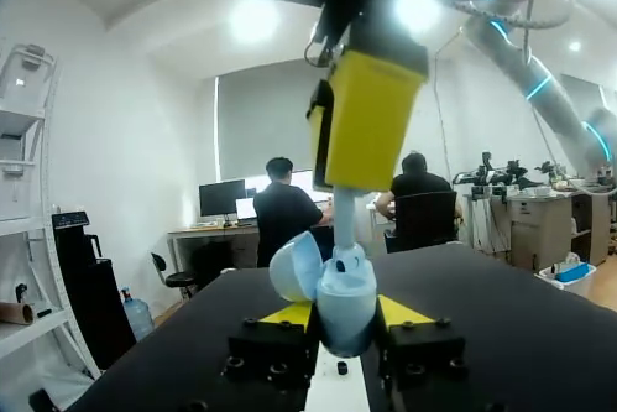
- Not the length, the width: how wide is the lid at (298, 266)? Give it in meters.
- 0.024 m
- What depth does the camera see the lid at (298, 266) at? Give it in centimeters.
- 10.2 cm
